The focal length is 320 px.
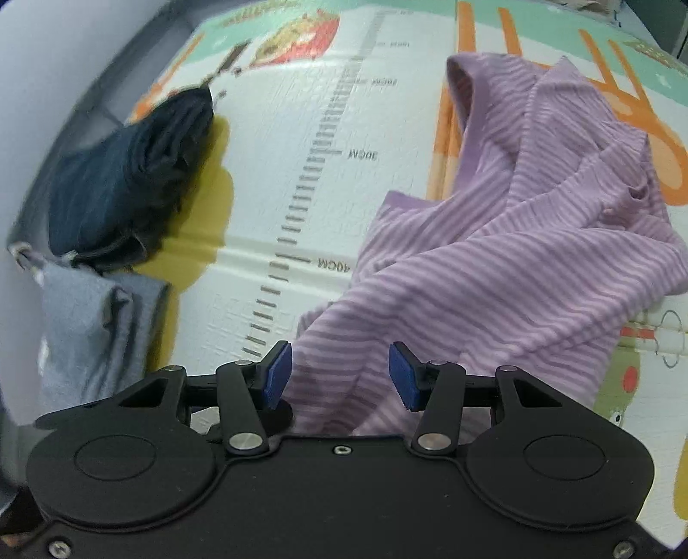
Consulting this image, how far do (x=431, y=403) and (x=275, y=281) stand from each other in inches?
8.71

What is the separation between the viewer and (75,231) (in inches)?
10.73

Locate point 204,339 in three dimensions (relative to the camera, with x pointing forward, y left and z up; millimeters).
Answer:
(273, 134, -55)

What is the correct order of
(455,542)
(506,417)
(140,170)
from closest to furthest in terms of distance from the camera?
(455,542) < (506,417) < (140,170)

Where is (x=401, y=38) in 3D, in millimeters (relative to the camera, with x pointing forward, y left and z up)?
(342, -72, 329)

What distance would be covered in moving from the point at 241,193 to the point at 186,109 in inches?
4.54

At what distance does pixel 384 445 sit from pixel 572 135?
0.875 feet

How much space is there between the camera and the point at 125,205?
251 millimetres

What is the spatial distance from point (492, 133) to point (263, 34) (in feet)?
1.487

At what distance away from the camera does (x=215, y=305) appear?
0.921 ft

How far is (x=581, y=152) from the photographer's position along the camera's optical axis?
0.192 m

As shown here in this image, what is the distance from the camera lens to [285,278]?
0.273 m

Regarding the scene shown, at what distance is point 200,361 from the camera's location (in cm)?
26.7

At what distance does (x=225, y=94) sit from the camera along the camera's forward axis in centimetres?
37.2

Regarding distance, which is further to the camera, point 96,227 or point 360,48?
point 360,48

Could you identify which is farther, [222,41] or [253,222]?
[222,41]

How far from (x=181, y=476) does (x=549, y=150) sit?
27.3 centimetres

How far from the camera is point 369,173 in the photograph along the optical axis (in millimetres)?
282

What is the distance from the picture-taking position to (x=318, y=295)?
261mm

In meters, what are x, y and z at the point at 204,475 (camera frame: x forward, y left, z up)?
(0.044, 0.025, -0.034)

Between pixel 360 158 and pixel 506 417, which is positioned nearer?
pixel 506 417

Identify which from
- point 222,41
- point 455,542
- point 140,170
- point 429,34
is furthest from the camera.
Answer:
point 222,41

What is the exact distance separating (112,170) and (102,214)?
0.165 feet
